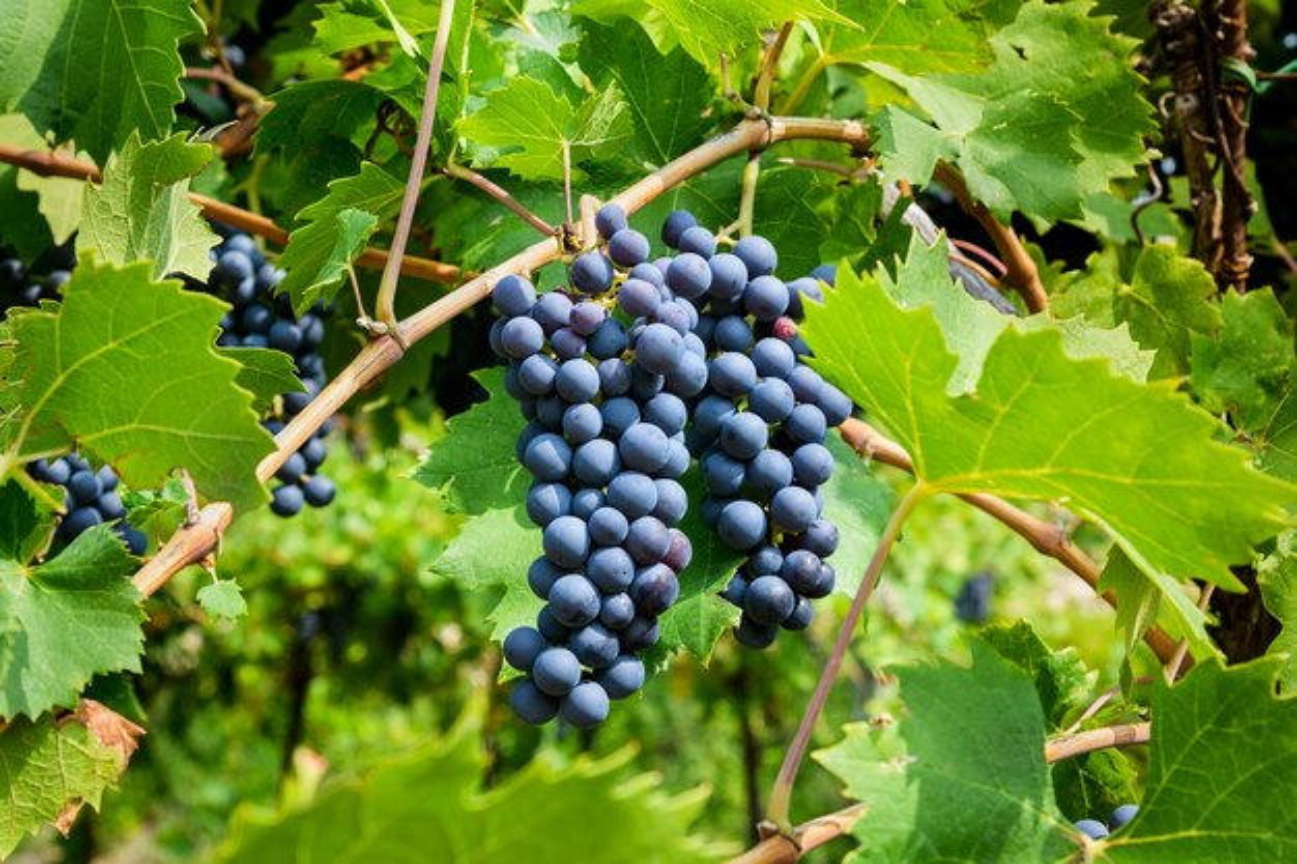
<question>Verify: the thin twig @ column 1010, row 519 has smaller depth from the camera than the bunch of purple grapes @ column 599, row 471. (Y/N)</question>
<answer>N</answer>
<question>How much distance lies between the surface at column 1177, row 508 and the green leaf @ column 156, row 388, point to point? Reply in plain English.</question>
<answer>Somewhere around 37.7 centimetres.</answer>
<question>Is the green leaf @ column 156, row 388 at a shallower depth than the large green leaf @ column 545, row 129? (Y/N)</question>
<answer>Y</answer>
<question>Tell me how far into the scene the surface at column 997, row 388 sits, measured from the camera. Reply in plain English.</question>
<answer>76.0 centimetres, roughly.</answer>
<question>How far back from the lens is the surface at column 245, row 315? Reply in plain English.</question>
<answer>Maybe 114.8 centimetres.</answer>
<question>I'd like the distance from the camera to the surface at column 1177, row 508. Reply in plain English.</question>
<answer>Roughly 75.5 centimetres from the viewpoint.</answer>
